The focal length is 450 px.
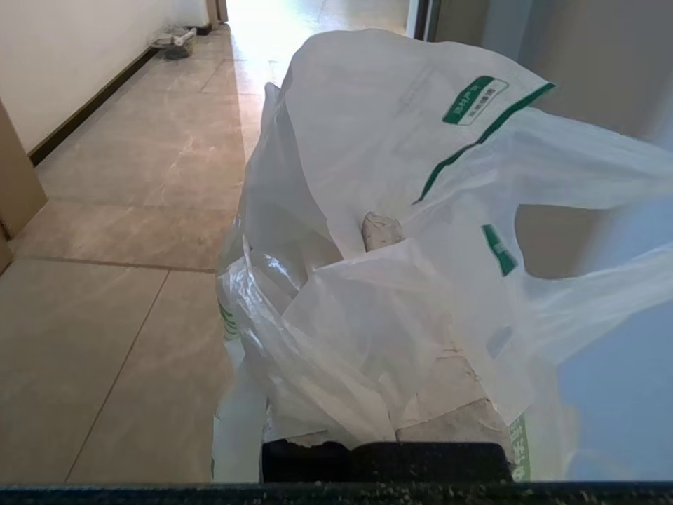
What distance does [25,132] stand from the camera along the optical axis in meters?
1.43

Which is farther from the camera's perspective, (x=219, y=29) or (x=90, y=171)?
(x=219, y=29)

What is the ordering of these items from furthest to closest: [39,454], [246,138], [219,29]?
[219,29] > [246,138] > [39,454]

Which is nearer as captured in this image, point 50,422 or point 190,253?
point 50,422

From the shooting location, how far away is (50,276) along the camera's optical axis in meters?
1.09

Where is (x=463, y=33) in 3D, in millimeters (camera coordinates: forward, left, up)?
(733, -203, 352)

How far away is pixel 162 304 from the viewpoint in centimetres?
104.4

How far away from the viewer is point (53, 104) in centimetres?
155.7

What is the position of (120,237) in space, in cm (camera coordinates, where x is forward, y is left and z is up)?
(121.4, 59.3, 4.2)

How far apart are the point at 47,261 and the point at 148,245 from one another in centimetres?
25.3

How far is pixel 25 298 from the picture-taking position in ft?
3.41

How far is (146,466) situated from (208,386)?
177 millimetres

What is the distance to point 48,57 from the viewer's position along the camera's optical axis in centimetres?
150.9

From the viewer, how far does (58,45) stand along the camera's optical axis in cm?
155.3

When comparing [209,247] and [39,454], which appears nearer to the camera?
[39,454]

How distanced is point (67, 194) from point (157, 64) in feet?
3.59

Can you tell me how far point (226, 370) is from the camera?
927mm

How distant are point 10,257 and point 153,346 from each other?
1.667 ft

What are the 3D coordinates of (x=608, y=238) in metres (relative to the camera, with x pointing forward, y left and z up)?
(0.483, -0.285, 0.014)

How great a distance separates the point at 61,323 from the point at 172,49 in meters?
1.69

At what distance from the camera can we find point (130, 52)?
2049 millimetres

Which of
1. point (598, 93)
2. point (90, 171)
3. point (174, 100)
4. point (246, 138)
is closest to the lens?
point (598, 93)

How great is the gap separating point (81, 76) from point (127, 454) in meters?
1.52
